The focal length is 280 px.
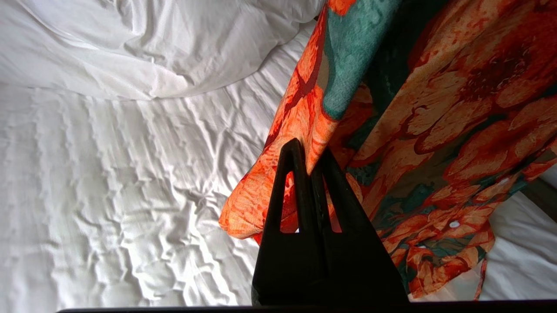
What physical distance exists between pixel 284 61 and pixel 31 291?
0.831m

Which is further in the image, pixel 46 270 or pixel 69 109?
pixel 69 109

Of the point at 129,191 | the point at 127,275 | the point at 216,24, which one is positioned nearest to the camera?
the point at 127,275

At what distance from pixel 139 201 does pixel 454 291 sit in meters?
0.648

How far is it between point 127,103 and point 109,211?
0.340 meters

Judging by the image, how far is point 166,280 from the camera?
0.520 m

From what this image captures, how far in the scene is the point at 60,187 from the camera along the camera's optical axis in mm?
628

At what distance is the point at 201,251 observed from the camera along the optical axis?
55.3 centimetres

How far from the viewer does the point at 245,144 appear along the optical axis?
71.1cm

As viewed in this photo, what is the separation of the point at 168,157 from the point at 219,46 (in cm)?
33.3

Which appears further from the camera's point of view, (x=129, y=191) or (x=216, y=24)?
(x=216, y=24)

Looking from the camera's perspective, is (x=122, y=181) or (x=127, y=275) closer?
(x=127, y=275)

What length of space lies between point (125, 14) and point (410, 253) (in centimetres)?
81.3

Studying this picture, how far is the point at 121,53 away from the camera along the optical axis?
0.708 m

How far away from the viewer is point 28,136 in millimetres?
712

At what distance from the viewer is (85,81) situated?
76.3cm

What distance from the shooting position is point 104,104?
788mm

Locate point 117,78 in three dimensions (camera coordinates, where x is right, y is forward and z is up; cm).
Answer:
(-43.0, 75.2, 21.9)

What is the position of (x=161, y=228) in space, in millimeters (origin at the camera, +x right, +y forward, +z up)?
(-240, 579, -143)

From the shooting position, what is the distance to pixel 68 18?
0.682m

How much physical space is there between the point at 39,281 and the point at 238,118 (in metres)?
0.533

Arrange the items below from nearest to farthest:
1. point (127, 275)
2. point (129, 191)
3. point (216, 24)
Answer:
point (127, 275) → point (129, 191) → point (216, 24)

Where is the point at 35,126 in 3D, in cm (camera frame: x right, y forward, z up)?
(-63.7, 73.2, 8.6)
